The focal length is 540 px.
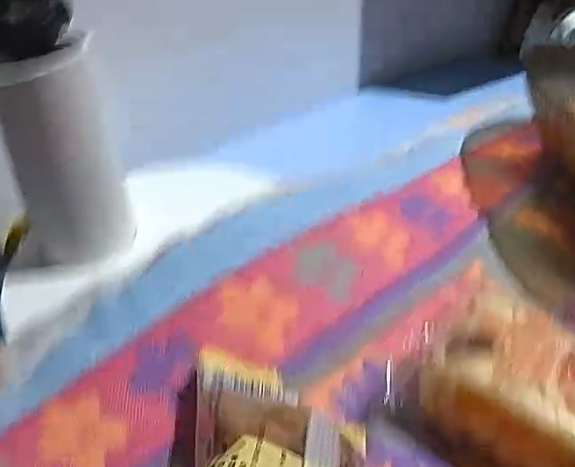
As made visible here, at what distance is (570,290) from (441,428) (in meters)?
0.108

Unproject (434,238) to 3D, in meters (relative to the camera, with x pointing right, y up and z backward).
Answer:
(0.067, 0.000, -0.243)

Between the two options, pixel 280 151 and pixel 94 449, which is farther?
pixel 280 151

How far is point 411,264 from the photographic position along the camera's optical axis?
227 millimetres

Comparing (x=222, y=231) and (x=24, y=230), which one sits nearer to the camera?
(x=222, y=231)

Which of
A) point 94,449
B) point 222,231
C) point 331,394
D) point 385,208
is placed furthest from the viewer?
point 385,208

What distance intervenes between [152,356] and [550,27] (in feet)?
1.666

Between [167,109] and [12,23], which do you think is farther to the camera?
[167,109]

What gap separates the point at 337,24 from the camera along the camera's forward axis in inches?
14.75

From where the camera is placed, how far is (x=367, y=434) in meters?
0.172

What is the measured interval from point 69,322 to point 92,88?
93mm

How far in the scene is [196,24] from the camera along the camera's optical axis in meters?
0.296

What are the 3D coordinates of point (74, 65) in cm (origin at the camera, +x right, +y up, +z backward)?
(-7.5, 6.6, -18.4)

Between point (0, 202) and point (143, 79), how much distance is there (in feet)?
0.336

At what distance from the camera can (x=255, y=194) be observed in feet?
0.896

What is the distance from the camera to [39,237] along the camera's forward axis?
8.77 inches

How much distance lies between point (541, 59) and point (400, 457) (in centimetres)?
25.4

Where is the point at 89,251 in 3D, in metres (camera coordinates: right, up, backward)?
(-0.086, -0.006, -0.227)

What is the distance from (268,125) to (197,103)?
0.066m

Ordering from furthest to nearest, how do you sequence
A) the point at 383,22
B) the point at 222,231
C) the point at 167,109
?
the point at 383,22
the point at 167,109
the point at 222,231

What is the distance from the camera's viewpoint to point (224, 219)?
215mm

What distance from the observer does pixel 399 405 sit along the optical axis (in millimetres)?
182

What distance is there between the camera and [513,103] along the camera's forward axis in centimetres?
42.9
